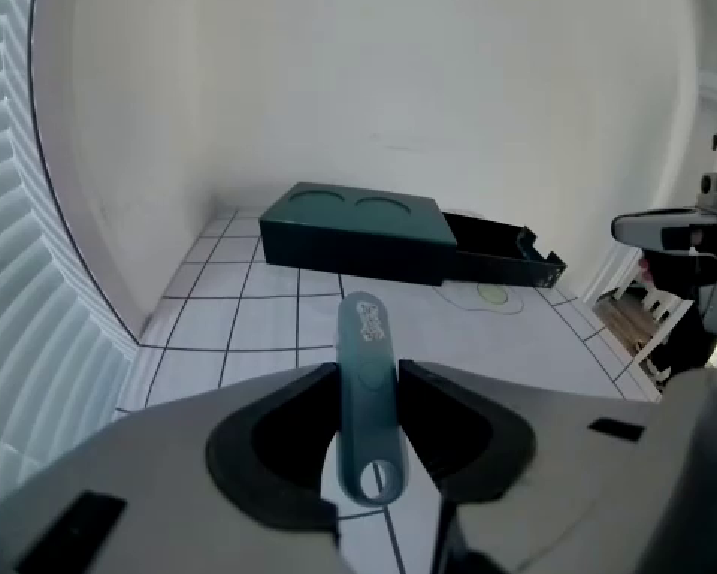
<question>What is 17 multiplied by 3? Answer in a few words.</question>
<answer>It is 51</answer>
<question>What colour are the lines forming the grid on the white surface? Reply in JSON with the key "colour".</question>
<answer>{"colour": "black"}</answer>
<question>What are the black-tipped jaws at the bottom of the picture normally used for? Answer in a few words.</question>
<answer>Gripping and holding objects</answer>
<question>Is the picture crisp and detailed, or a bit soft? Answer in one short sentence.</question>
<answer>The picture is a bit soft, with little fine detail.</answer>
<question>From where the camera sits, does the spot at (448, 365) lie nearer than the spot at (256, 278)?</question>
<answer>yes</answer>
